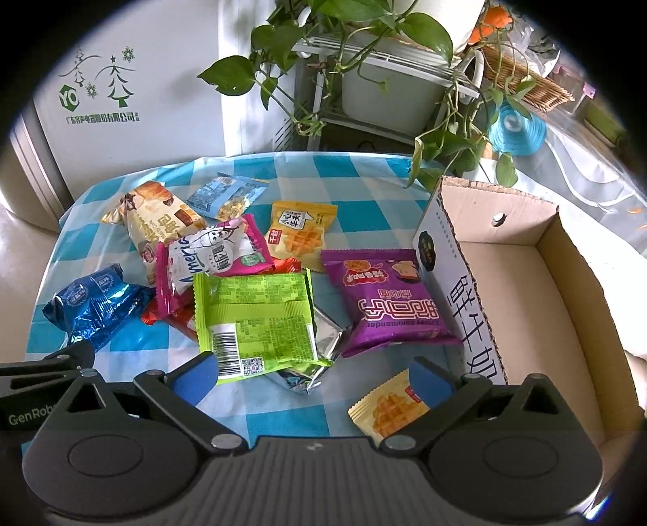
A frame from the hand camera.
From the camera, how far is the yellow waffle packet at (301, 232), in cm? 27.7 cm.
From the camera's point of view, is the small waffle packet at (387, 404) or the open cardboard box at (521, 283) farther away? The open cardboard box.
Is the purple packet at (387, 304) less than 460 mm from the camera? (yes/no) Yes.
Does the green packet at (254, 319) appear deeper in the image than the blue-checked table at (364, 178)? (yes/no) No.
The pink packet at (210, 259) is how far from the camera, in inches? 8.0 in.
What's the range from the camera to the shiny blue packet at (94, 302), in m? 0.169 m.
